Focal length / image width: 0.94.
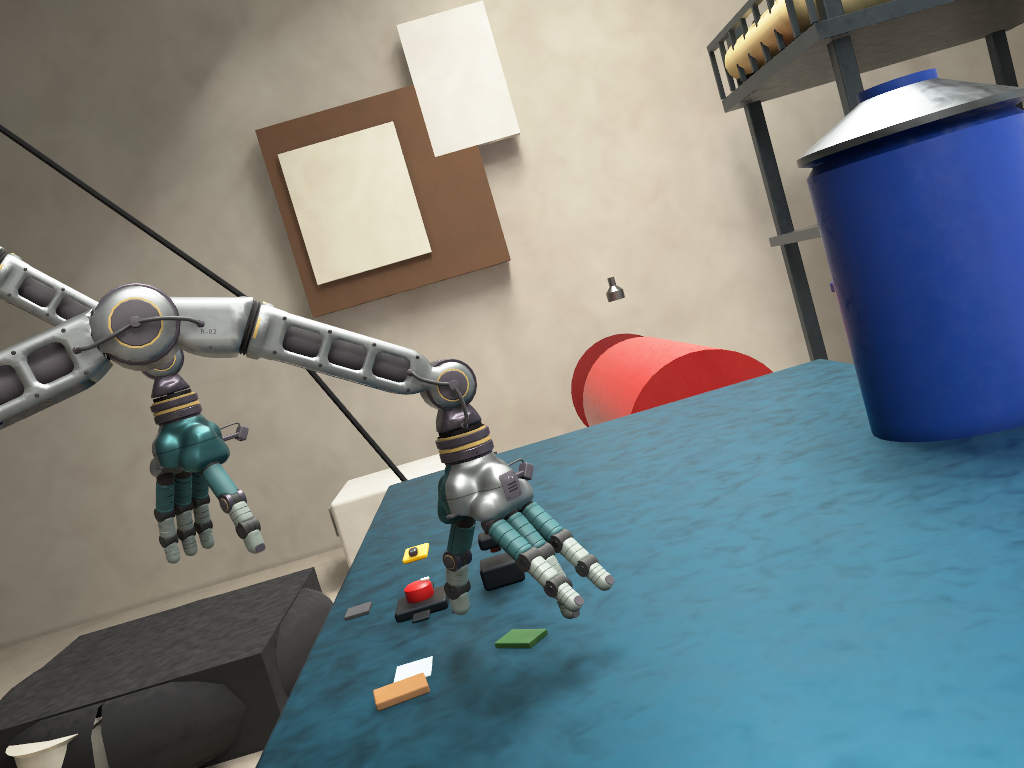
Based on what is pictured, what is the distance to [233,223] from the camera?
6.659 metres

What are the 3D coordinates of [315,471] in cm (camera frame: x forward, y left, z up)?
(681.7, 138.0, -61.4)

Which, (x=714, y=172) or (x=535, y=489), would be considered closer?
(x=535, y=489)

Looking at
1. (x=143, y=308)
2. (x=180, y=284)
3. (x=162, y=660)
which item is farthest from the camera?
(x=180, y=284)

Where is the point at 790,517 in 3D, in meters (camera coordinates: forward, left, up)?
(1.733, -0.497, -0.238)

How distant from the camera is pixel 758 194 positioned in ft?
22.255

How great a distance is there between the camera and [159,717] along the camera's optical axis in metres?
3.490

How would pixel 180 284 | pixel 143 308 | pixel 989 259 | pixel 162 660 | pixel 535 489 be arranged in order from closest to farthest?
pixel 143 308, pixel 989 259, pixel 535 489, pixel 162 660, pixel 180 284

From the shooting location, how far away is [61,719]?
3.549 meters

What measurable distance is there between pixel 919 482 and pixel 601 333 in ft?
16.825

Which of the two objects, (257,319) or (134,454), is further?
(134,454)

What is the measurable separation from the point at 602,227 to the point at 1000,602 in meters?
5.752

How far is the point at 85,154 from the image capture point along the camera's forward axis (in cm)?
658.4

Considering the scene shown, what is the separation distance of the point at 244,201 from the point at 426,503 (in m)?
4.398

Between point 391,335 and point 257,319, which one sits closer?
point 257,319

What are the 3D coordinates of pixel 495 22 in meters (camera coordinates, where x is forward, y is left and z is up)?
(6.620, 0.113, 2.465)

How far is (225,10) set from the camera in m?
6.545

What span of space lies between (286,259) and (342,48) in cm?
148.0

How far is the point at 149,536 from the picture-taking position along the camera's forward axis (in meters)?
6.808

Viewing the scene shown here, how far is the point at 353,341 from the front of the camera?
1.395 meters

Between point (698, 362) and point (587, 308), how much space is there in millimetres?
2959

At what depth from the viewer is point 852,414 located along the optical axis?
7.894 ft

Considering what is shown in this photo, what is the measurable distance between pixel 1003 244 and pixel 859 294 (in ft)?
0.918
